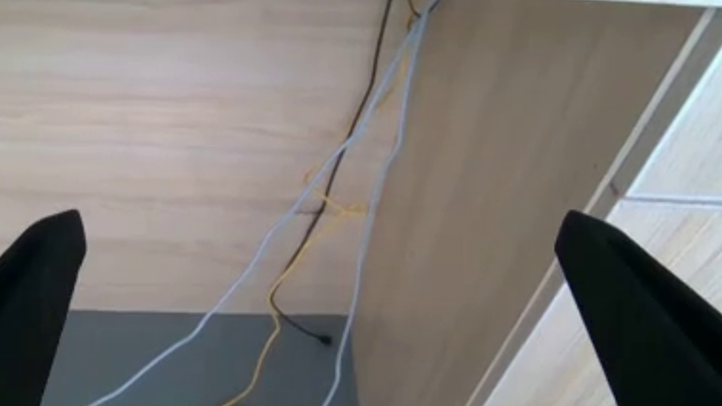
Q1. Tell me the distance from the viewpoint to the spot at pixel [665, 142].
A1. Looks like 38.3 cm.

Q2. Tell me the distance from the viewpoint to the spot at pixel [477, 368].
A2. Looks like 66.9 cm.

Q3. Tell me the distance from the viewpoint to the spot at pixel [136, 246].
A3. Looks like 115.5 cm.

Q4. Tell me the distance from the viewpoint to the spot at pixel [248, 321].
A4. Looks like 130.0 cm.

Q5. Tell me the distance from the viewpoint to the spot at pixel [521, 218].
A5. Looks like 59.1 cm.

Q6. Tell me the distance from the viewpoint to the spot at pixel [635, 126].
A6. Looks like 43.6 cm.

